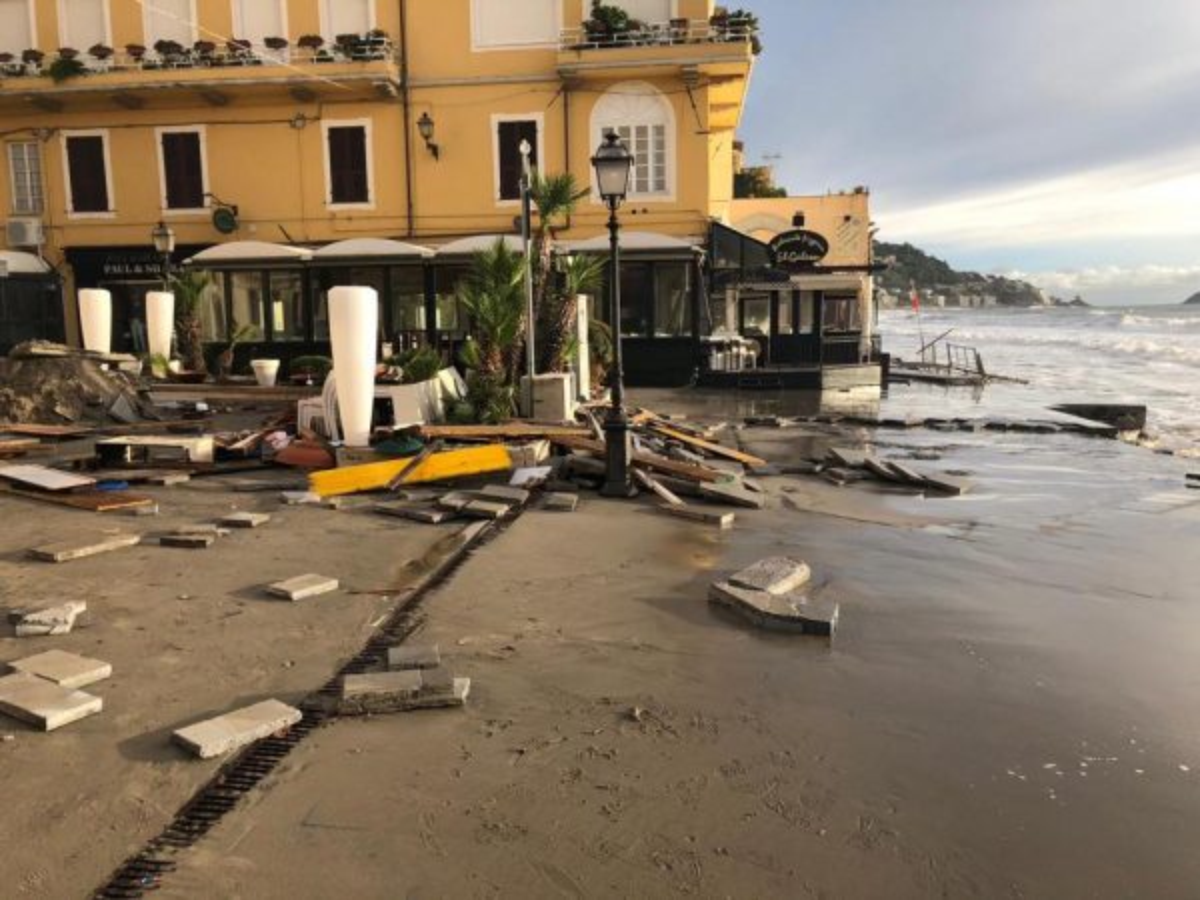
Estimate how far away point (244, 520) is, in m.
7.406
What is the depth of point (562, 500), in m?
8.273
